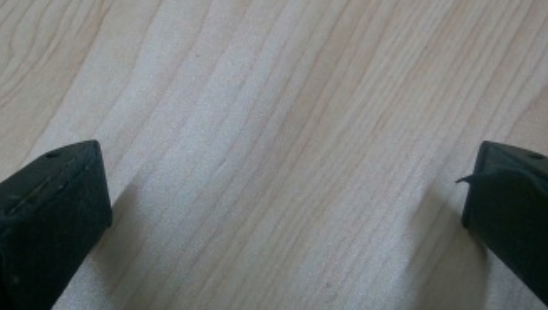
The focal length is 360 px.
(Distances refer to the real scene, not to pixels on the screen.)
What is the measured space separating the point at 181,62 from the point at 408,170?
75 millimetres

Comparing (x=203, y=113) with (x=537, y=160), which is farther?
(x=203, y=113)

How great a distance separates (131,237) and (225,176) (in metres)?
0.03

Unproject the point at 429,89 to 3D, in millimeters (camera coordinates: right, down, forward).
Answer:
(48, -20, 113)

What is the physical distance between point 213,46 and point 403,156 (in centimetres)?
6.7

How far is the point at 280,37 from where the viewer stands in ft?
0.39

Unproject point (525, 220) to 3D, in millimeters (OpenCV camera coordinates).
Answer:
(48, 13, 71)

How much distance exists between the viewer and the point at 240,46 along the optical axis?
0.384 ft

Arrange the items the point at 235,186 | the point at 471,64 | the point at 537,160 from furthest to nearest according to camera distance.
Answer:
1. the point at 471,64
2. the point at 235,186
3. the point at 537,160

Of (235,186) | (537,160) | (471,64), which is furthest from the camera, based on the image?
(471,64)

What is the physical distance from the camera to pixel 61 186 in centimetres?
6.5

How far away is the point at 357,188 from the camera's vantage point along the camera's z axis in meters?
0.10

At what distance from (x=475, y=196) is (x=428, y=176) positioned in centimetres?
1.8

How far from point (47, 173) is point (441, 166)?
0.10m

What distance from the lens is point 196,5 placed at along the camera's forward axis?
0.12 meters

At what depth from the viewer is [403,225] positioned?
95 millimetres

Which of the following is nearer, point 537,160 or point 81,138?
point 537,160

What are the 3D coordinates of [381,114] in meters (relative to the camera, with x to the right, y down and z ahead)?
(0.032, -0.012, 0.109)

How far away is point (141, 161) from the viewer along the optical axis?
0.10 metres

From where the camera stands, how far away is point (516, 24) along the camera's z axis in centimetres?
12.6

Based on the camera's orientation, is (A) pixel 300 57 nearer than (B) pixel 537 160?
No

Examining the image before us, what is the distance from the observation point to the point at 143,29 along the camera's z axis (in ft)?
0.39
